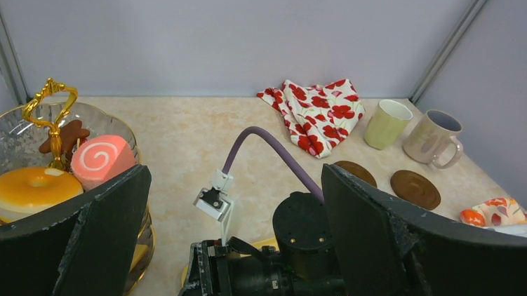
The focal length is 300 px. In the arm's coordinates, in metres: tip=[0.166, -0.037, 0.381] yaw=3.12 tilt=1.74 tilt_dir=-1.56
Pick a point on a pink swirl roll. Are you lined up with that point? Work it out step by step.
Pink swirl roll: pixel (104, 156)
Going straight down, the gripper lands: below the image
Error right in the image ~ -0.110 m
Error up in the image ~ 0.108 m
Image right, in the arm's axes = (cos(yaw), sin(yaw)) = (cos(3.12), sin(3.12)) = (-1.000, 0.022)
Image up, in the arm's axes = (-sin(yaw), cos(yaw)) = (-0.022, -1.000)
Move = error right * image right + error up * image up = -0.110 * (-1.000, 0.022) + 0.108 * (-0.022, -1.000) = (0.108, -0.110) m
New position = tip + move = (0.166, -0.037) + (0.108, -0.110) = (0.274, -0.147) m
Distance to move = sqrt(0.108**2 + (-0.110)**2) = 0.154 m
Lined up (within 0.02 m)? 0.154 >= 0.02, so no
